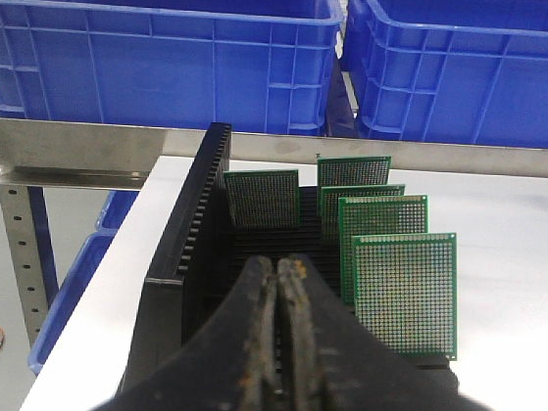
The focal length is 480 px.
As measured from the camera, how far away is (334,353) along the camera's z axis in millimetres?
74

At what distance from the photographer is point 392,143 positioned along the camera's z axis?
0.603m

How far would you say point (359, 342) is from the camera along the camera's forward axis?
7.8cm

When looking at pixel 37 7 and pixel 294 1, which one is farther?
pixel 294 1

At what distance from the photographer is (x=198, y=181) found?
0.353 metres

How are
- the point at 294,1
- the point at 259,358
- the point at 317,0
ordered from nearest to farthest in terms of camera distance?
1. the point at 259,358
2. the point at 317,0
3. the point at 294,1

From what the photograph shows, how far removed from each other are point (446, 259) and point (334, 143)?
33.9cm

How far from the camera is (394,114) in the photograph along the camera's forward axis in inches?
23.24

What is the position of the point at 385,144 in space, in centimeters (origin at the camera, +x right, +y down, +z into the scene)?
(14.1, -7.7, 60.4)

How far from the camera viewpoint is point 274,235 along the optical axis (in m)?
0.422

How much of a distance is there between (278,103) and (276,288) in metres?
0.488

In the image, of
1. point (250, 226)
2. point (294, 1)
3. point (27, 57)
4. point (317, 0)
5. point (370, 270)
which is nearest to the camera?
point (370, 270)

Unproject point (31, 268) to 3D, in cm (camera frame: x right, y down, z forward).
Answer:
(-42.6, 11.0, 86.1)

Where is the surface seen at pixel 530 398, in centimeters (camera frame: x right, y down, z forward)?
(16.5, 12.4, 31.8)

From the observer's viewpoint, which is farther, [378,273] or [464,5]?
[464,5]

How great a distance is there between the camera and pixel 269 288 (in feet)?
0.351

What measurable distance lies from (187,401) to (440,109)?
0.583 meters

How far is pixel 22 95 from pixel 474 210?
1.781 feet

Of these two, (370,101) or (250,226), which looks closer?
(250,226)

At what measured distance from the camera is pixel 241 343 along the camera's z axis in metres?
0.080

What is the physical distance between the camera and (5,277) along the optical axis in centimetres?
154.4

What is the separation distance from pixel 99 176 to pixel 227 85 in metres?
0.222
